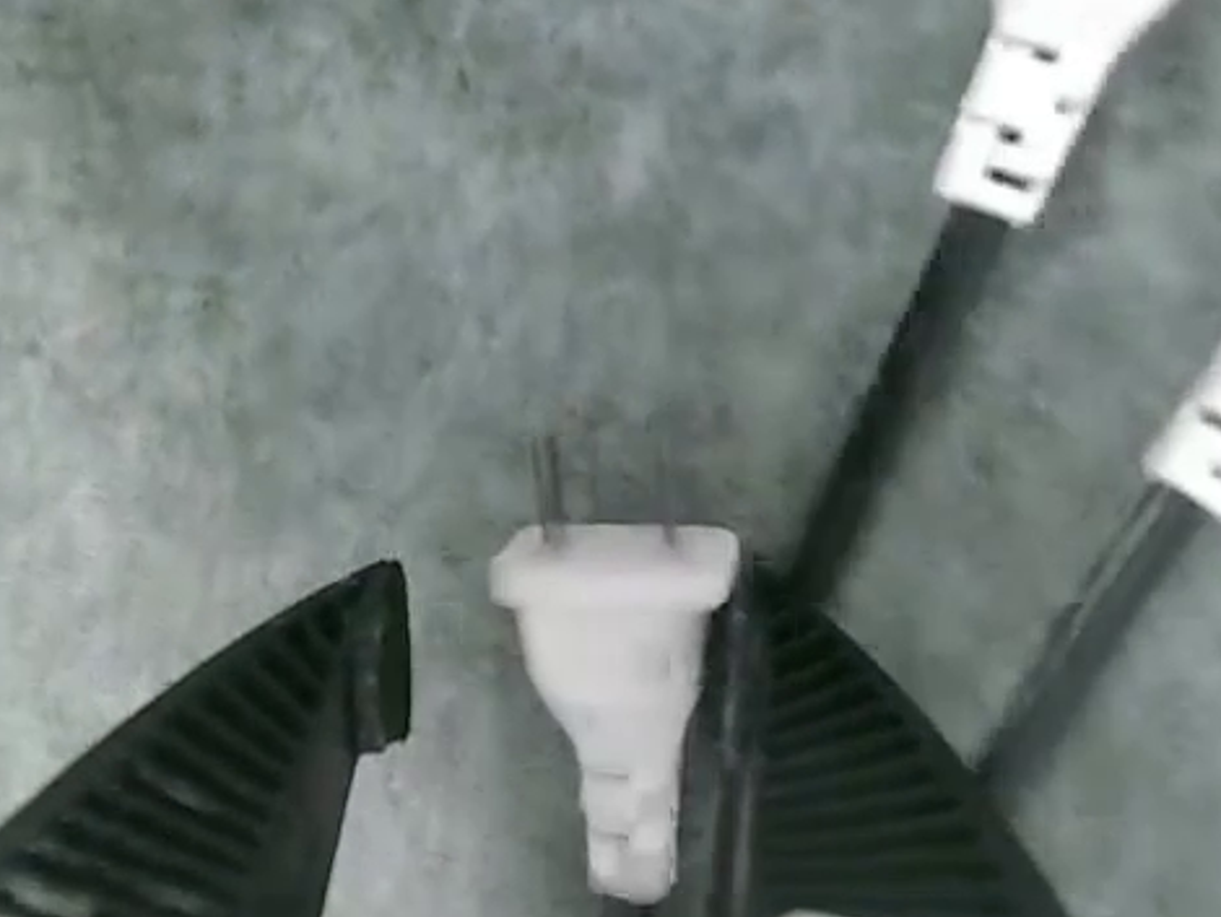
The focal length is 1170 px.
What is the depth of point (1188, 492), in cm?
11.4
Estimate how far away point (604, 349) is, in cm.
13.1
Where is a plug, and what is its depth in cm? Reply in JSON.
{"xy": [619, 640], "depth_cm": 12.9}
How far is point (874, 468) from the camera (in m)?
0.13
